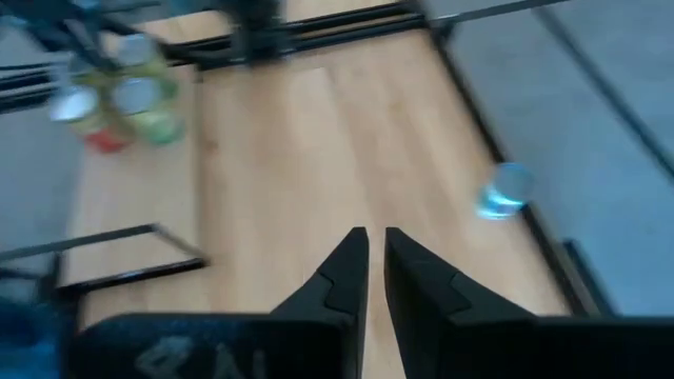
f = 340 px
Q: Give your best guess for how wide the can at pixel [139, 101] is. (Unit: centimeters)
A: 6.8 cm
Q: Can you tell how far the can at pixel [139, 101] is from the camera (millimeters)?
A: 517 mm
